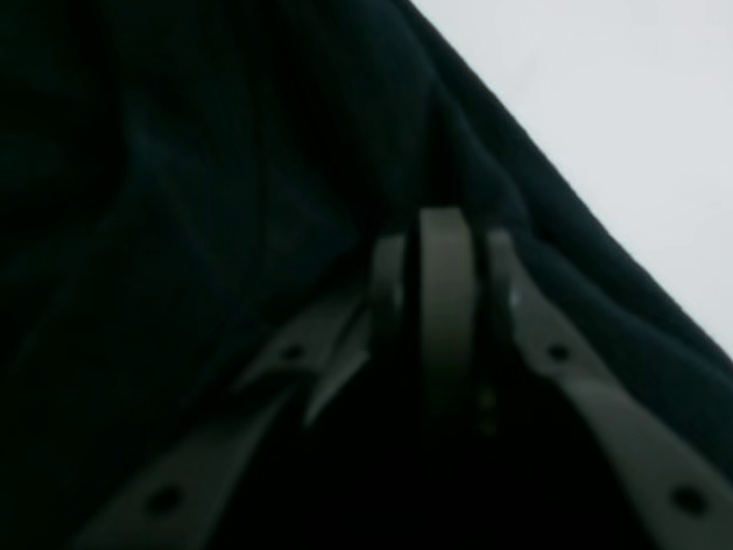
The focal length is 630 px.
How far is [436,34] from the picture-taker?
133 millimetres

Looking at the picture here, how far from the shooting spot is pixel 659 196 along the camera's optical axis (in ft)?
0.395

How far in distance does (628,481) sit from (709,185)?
8.0cm

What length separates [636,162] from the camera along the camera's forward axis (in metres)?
0.122

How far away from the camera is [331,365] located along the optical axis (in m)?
0.086

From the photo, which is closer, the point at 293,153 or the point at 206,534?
the point at 206,534

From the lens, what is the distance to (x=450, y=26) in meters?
0.133

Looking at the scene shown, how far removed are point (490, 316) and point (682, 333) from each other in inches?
1.85

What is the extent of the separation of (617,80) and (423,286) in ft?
0.209

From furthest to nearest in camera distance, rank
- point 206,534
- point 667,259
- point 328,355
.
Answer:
point 667,259 > point 328,355 > point 206,534

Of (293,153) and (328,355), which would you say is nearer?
(328,355)

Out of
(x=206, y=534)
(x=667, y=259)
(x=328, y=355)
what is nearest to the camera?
(x=206, y=534)

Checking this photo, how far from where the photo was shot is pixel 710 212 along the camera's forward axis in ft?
0.386

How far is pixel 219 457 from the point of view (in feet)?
0.226

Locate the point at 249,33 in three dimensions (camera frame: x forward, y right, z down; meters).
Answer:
(0.140, -0.024, -0.051)

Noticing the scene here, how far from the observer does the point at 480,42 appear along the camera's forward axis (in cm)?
13.1

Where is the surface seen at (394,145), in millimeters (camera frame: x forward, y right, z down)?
(128, 6, -26)

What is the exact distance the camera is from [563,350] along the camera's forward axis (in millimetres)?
85

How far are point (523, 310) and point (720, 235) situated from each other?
53mm

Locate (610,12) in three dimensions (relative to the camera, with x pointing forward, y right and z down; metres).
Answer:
(0.127, 0.050, -0.054)

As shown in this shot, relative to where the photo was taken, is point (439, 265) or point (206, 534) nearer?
point (206, 534)

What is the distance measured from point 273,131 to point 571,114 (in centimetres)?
6.2

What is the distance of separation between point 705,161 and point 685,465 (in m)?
0.078
